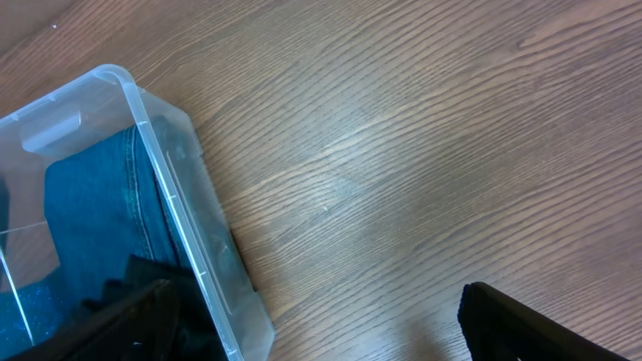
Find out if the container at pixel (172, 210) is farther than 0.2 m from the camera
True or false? True.
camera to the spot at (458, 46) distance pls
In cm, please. 40.1 cm.
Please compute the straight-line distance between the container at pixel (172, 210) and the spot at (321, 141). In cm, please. 20.2 cm.
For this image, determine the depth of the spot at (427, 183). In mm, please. 408 mm.
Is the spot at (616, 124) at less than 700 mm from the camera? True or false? True.
